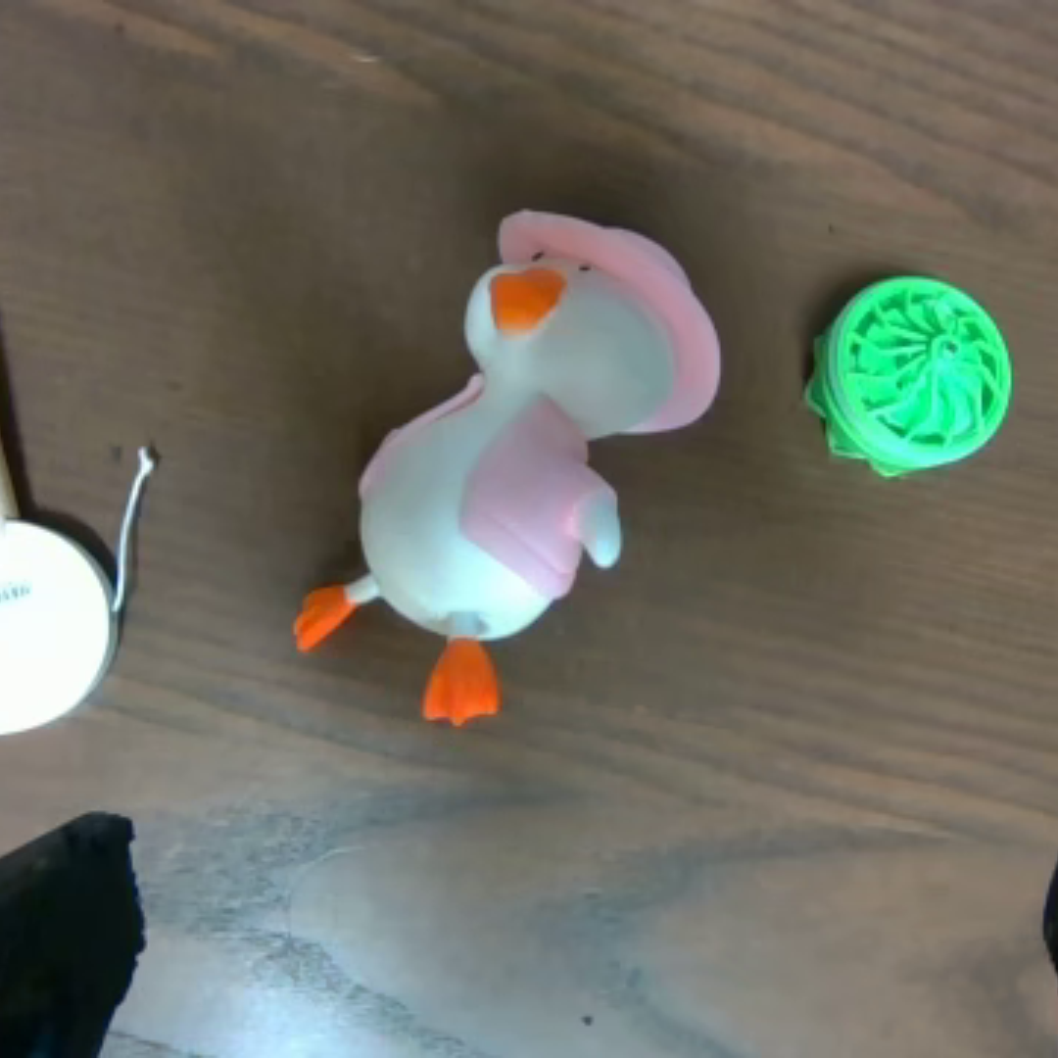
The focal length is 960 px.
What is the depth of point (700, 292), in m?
0.274
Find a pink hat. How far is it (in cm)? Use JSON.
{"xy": [536, 233], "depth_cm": 22.4}
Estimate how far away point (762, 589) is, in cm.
26.4
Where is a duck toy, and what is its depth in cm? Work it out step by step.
Position in the image: (492, 504)
Edge pixels: (430, 631), (648, 238)
Span in the image = √((648 - 430)² + (631 - 238)²) = 449 px
Physical span ≈ 10.4 cm
Distance = focal length × physical span / span in the image = 960 × 10.4 / 449 = 22.2 cm
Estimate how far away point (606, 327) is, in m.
0.220
